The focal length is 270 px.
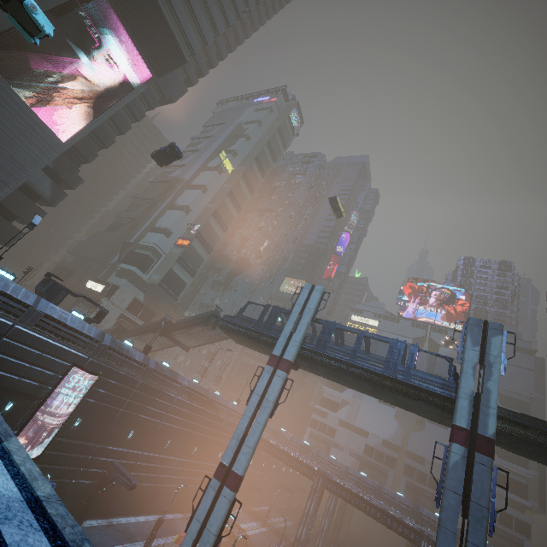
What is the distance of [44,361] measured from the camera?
65.3 feet

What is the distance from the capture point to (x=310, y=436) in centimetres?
7912

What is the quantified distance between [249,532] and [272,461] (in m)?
16.3

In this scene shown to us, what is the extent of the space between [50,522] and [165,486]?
37.8 m

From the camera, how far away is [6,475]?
11.7ft

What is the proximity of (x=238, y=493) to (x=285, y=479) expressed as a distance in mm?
22141

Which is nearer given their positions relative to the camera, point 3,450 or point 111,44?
point 3,450

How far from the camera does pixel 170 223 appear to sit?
4997 centimetres

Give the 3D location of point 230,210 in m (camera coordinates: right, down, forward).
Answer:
(-9.14, -13.30, 57.91)

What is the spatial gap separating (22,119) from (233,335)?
28523 millimetres

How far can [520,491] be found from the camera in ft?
195

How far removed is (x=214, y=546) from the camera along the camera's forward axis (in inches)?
717

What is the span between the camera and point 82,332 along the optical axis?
72.8ft

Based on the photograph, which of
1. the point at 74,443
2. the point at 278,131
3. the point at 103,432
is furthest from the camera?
the point at 278,131

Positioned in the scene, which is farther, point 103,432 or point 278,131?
point 278,131

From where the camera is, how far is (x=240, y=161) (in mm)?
61781

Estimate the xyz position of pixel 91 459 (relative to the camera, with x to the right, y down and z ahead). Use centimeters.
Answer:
(-1604, 1634, 2405)

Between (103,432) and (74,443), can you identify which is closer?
(74,443)

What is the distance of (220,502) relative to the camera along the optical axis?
19.3 metres

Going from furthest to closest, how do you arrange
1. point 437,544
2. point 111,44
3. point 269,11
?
point 269,11, point 111,44, point 437,544

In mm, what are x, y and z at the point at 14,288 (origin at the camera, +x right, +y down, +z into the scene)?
(-17503, 1013, 18516)

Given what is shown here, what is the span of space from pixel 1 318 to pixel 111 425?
545 inches

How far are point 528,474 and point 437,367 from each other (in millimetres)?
26716
